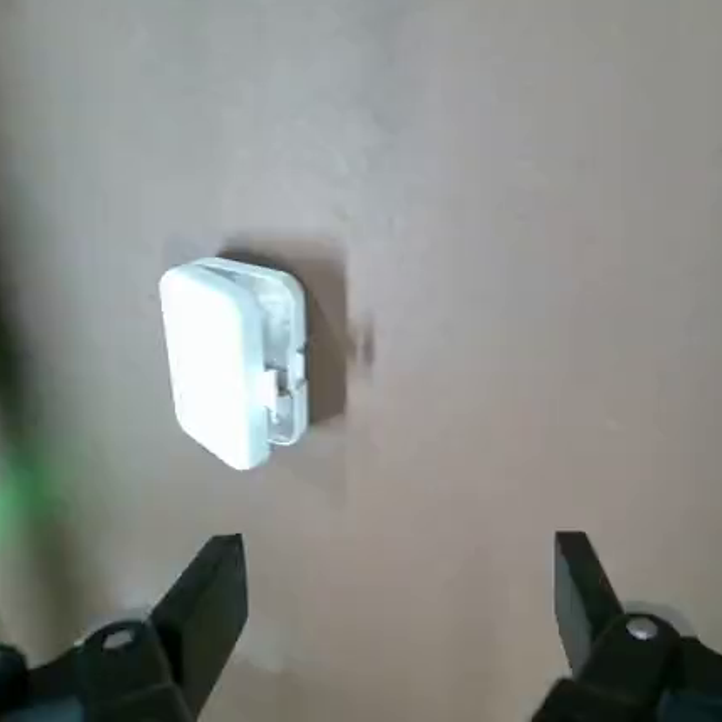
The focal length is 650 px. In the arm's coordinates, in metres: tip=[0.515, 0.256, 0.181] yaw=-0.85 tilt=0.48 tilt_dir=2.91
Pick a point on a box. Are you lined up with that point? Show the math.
Box: pixel (233, 359)
Going straight down, the gripper lands at: (571, 300)
Error right in the picture ≈ -0.167 m
Error up in the picture ≈ -0.038 m
Picture right, in the arm's axes = (cos(yaw), sin(yaw)) = (cos(-0.85), sin(-0.85)) = (0.660, -0.751)
Picture up, in the arm's axes = (-sin(yaw), cos(yaw)) = (0.751, 0.660)
Move = error right · picture right + error up · picture up = -0.167 · (0.660, -0.751) + (-0.038) · (0.751, 0.660) = (-0.139, 0.100) m
Goal = tip + move = (0.515, 0.256) + (-0.139, 0.100) = (0.376, 0.356) m
Length of the move = √((-0.139)² + 0.100²) = 0.171 m
Lined up (within 0.02 m)? 0.171 ≥ 0.02, so no
